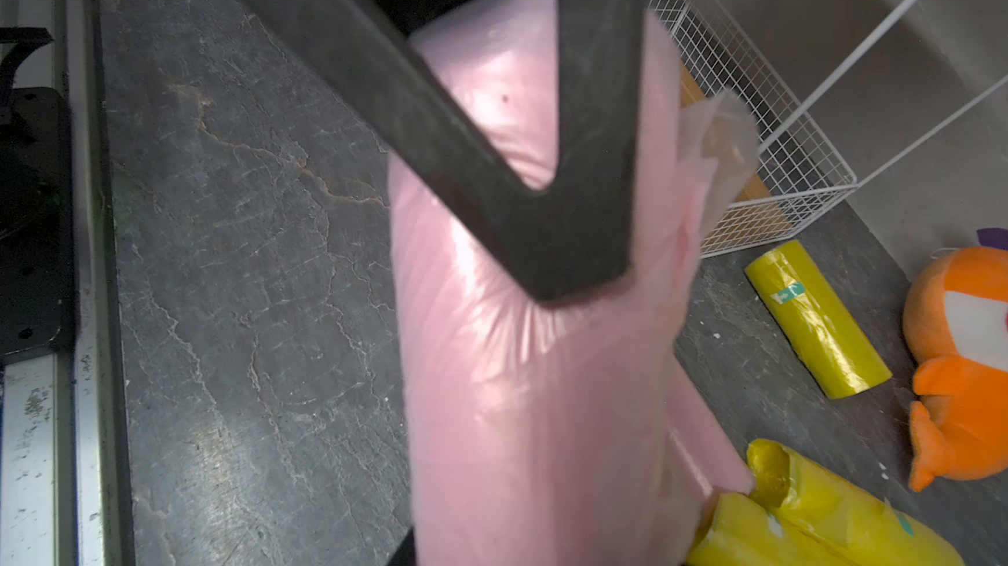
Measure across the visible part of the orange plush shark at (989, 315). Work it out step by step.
Real span ~ 20.6 cm
Edge pixels: (986, 229), (996, 472)
Apparent span = sqrt((996 - 986)**2 + (472 - 229)**2) = 243 px
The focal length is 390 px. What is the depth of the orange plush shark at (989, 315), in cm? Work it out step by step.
Distance = focal length * real span / apparent span = 390 * 20.6 / 243 = 33.1 cm
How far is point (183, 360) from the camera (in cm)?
23.8
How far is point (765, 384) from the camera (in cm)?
33.8
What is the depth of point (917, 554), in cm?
25.4
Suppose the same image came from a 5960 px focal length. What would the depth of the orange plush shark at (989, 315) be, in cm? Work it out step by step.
Distance = focal length * real span / apparent span = 5960 * 20.6 / 243 = 505.3 cm
